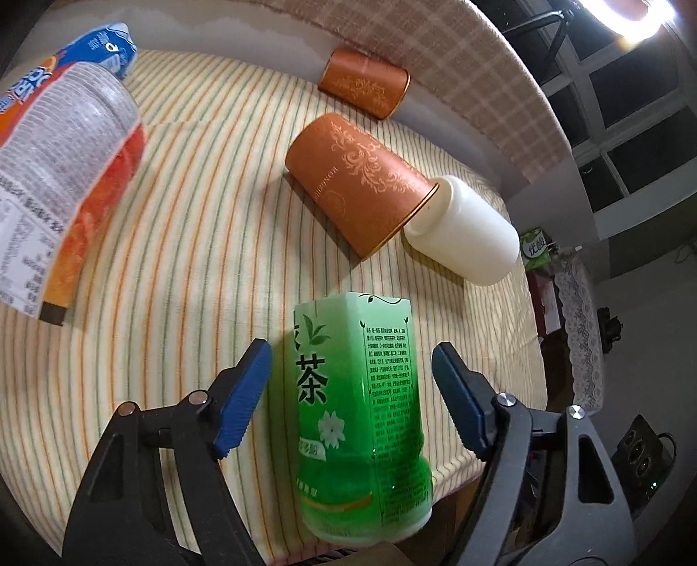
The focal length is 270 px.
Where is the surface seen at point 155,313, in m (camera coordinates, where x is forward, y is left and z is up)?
(0.106, 0.096, -0.019)

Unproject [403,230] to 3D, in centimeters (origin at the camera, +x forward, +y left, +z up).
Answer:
(23.4, -4.8, 4.0)

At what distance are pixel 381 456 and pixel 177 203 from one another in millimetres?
164

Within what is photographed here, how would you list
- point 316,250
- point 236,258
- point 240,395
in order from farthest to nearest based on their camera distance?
point 316,250 → point 236,258 → point 240,395

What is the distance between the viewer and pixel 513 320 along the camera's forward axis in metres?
0.30

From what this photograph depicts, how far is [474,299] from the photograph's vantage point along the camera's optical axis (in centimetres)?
27.0

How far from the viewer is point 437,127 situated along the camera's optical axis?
0.33 meters

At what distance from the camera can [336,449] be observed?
0.09 m

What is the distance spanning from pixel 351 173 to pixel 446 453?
22.5cm

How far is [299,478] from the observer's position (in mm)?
95

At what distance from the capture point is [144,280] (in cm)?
10.7

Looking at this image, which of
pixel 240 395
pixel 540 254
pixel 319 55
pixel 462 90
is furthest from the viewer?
pixel 540 254

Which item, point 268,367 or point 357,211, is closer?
point 268,367

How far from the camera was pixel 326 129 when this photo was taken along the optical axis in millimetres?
143

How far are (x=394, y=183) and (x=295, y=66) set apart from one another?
21.9cm

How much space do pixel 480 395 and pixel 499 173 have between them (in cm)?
50.3

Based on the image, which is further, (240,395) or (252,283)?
(252,283)

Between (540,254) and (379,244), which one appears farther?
(540,254)

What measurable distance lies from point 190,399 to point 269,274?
0.305 feet

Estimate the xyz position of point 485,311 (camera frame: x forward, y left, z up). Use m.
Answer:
(0.275, -0.153, -0.040)

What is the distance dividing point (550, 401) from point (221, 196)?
1428mm

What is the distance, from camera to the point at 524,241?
2.308 feet

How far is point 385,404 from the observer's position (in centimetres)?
9.7
